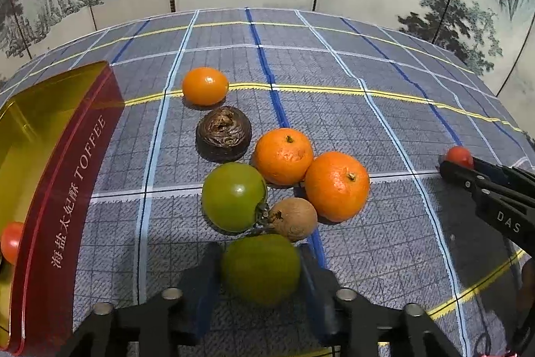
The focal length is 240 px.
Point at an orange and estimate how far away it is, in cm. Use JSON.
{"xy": [336, 183], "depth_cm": 11.8}
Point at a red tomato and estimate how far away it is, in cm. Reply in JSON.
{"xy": [455, 153], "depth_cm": 15.5}
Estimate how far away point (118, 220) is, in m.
0.133
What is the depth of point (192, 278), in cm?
8.7
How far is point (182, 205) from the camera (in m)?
0.143
